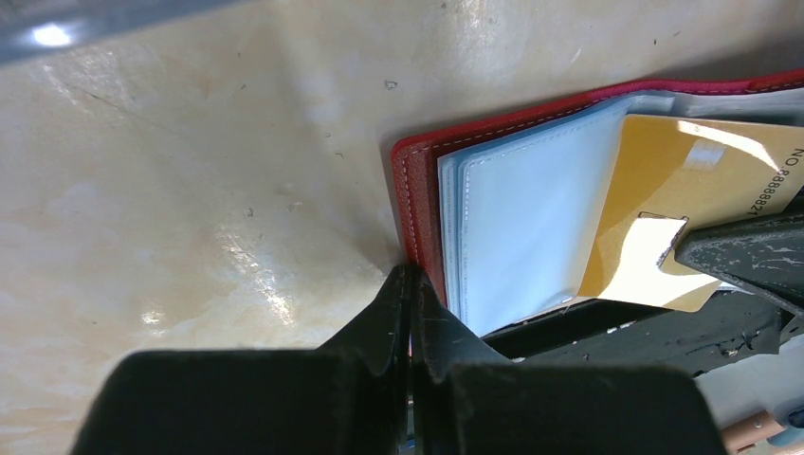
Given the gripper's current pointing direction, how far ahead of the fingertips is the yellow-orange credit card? About 0.4 inches
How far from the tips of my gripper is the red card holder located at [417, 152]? About 2.2 inches
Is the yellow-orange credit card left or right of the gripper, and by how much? Right: 3.6 inches
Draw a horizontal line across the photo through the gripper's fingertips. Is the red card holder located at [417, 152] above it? Yes
